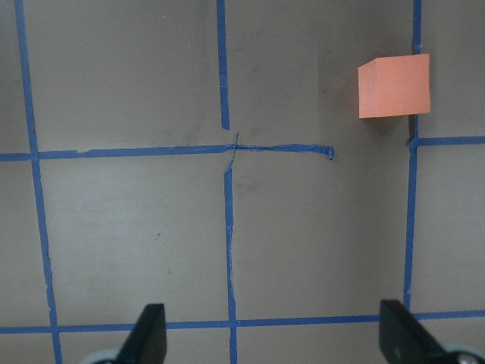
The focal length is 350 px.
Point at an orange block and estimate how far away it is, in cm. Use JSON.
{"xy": [392, 83], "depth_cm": 37.7}
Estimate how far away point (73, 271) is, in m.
0.468
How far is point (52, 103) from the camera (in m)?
0.434
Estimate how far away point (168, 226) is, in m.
0.460
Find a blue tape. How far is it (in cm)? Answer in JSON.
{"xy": [223, 72], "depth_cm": 43.0}
